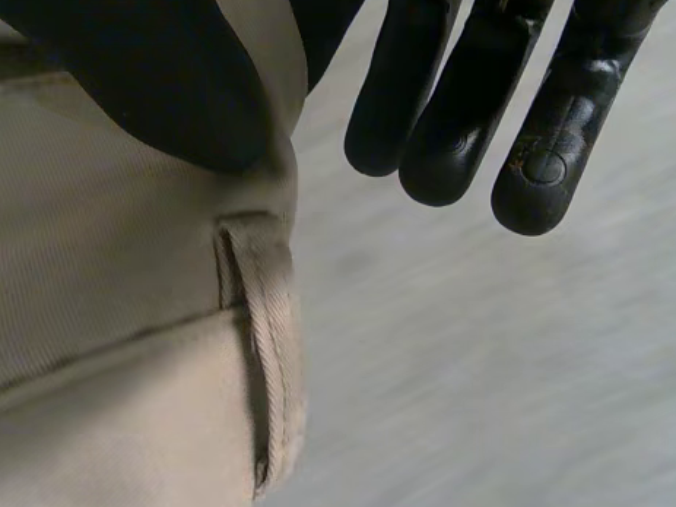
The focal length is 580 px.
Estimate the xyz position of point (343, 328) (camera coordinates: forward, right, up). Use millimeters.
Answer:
(540, 6, -68)

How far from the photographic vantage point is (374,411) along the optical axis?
20.94 inches

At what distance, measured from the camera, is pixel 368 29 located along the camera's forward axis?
0.563 metres

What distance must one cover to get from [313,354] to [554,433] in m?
0.230

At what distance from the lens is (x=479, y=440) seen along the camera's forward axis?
52.6 cm

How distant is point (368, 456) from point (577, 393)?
0.199 metres

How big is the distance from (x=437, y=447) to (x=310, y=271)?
7.77 inches

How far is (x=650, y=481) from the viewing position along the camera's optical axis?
0.516 metres

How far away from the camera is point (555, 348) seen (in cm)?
53.1

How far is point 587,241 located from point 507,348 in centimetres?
12.7

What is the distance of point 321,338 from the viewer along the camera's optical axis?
54.0 centimetres

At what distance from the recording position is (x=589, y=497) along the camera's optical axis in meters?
0.517

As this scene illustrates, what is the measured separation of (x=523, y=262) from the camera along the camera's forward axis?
1.770ft

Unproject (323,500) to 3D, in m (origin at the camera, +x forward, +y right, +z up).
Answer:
(0.527, -0.013, -0.220)
